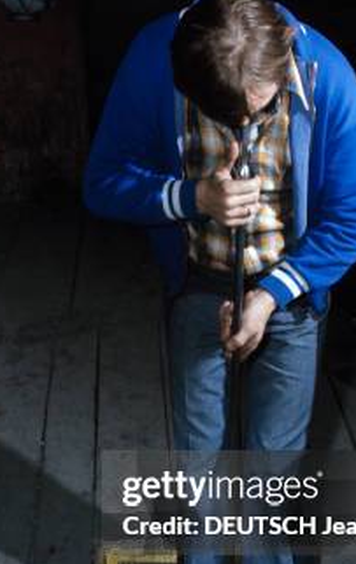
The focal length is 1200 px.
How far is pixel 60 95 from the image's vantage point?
5.65m

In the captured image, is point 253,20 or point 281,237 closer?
point 253,20

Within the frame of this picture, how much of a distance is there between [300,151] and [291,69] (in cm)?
15

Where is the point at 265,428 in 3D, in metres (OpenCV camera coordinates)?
(0.17, 0.29, 2.35)

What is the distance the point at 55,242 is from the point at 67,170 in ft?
2.33

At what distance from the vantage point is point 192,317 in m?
2.34

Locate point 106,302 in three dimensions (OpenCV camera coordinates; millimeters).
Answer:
(-266, 75, 4472)

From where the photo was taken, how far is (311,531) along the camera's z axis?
10.0 ft

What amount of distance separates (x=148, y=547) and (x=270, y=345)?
90cm

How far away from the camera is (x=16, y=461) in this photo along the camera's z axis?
3380 mm

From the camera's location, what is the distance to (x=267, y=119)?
2141mm

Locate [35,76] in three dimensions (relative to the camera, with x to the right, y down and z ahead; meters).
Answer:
(-0.66, -0.95, 5.62)

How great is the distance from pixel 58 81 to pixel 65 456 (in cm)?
267

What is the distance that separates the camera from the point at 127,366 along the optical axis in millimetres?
3931

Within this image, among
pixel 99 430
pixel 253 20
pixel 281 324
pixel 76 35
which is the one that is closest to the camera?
pixel 253 20

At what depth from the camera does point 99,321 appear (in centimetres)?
429

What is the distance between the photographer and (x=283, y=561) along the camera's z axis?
2460 millimetres

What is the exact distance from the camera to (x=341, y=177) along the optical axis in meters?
2.20

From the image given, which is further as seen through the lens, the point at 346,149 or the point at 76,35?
the point at 76,35

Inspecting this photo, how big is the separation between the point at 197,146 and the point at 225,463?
2.18 feet

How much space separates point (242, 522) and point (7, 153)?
11.3 ft

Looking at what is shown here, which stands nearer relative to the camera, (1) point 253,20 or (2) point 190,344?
(1) point 253,20

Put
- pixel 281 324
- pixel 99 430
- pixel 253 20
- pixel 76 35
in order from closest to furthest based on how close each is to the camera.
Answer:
pixel 253 20 → pixel 281 324 → pixel 99 430 → pixel 76 35
